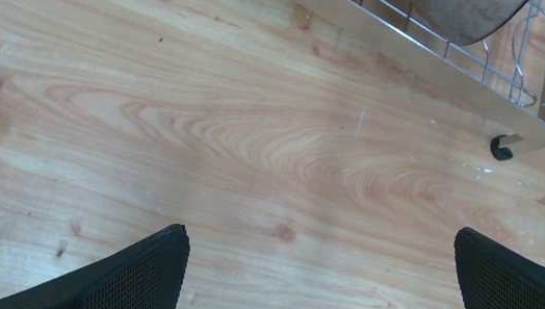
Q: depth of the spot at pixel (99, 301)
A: ~0.094 meters
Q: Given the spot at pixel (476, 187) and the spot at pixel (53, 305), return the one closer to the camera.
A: The spot at pixel (53, 305)
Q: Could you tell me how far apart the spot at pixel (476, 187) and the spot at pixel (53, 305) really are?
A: ~0.363 meters
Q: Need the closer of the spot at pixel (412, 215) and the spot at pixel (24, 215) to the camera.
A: The spot at pixel (24, 215)
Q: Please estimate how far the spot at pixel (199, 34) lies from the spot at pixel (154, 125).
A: ~0.072 meters
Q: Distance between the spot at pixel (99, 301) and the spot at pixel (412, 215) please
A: ~0.296 meters
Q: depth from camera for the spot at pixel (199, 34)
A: ~0.323 meters
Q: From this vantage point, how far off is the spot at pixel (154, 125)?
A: ~0.303 meters
